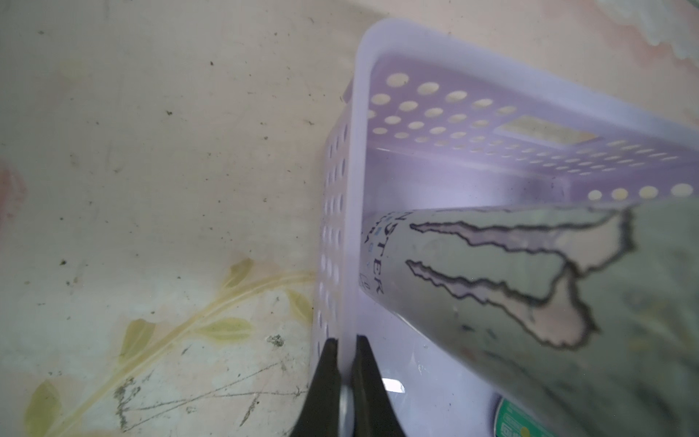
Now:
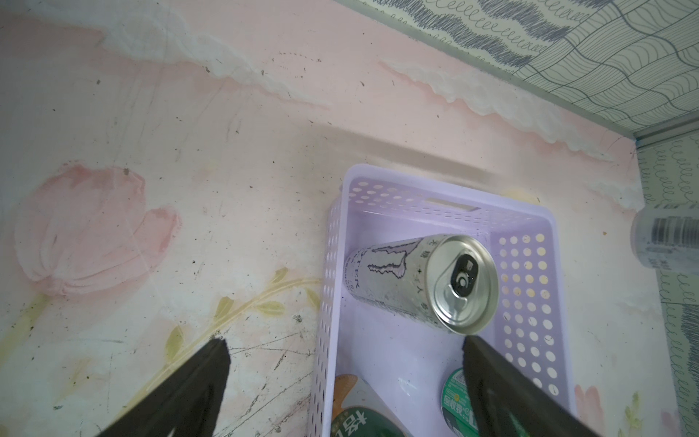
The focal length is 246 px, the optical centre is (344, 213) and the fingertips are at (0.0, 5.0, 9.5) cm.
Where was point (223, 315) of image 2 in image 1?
[138, 351]
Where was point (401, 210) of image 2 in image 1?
[449, 147]
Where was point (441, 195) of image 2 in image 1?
[553, 109]
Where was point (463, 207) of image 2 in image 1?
[569, 137]
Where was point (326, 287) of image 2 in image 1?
[323, 286]
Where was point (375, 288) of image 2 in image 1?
[427, 314]
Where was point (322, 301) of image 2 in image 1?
[317, 310]
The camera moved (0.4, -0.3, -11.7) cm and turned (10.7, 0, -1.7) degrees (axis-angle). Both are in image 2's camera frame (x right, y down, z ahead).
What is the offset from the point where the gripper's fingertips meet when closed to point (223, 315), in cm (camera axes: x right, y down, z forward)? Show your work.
Same point in image 1: (138, 351)
Lens distortion: small
Corrected for the turn = (138, 351) rotated by (-10.7, 0, 1.7) degrees = (105, 412)
Parallax in x = 105 - 223 = -118 px
Pixels from centre = 105 - 344 = -239 px
Depth = (focal length * move right - pixels from centre * move ahead) / parallax = (246 * 0.4 - (-239) * (-11.7)) / (-118) = (98.4 - 2796.3) / (-118) = -2697.9 / (-118) = 22.9 cm
Right of the camera ~ -11.3 cm
Down from the camera ~ 8.9 cm
Offset = (right, down, depth) - fingertips = (-11.3, 8.9, 22.9) - (0.0, 5.0, 9.5) = (-11.3, 3.9, 13.4) cm
Between the fingers? no
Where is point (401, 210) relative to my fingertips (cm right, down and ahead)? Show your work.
Same point in image 1: (449, 147)
Lens distortion: small
Corrected for the turn = (449, 147) rotated by (-10.7, 0, 1.7) degrees = (447, 197)
Parallax in x = 447 - 401 = 46 px
Pixels from centre = 447 - 344 = 103 px
Depth = (focal length * move right - pixels from centre * move ahead) / parallax = (246 * 0.4 - 103 * (-11.7)) / 46 = (98.4 - (-1205.1)) / 46 = 1303.5 / 46 = 28.3 cm
Right of the camera = (x - centre x) * depth / focal length = (401 - 344) * 28.3 / 246 = 6.6 cm
Down from the camera = (y - centre y) * depth / focal length = (210 - 213) * 28.3 / 246 = -0.3 cm
Offset = (right, down, depth) - fingertips = (6.6, -0.3, 28.3) - (0.0, 5.0, 9.5) = (6.6, -5.3, 18.8) cm
Between the fingers? no
